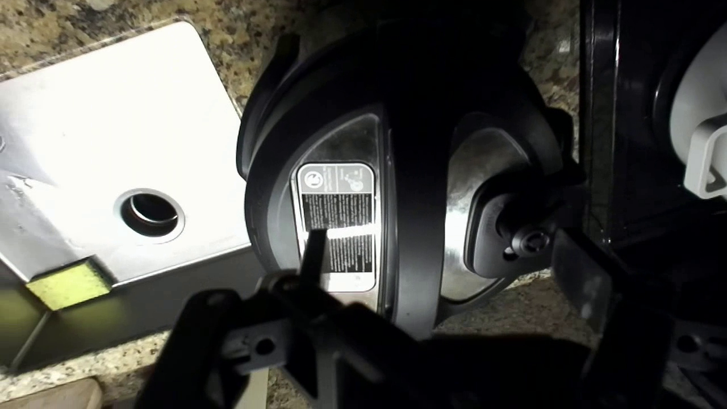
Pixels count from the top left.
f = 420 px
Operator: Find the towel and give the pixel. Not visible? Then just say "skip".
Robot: skip
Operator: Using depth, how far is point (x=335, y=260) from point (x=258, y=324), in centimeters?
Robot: They're about 17.9 cm apart.
